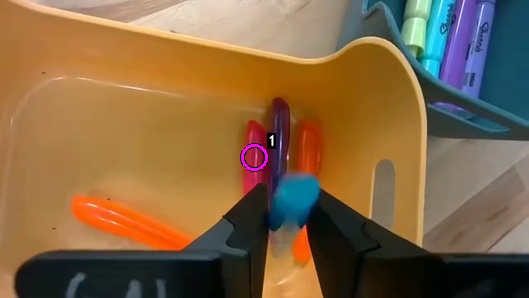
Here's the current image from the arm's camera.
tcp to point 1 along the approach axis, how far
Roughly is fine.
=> 53 millimetres or so.
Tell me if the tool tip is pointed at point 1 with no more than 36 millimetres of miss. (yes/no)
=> yes
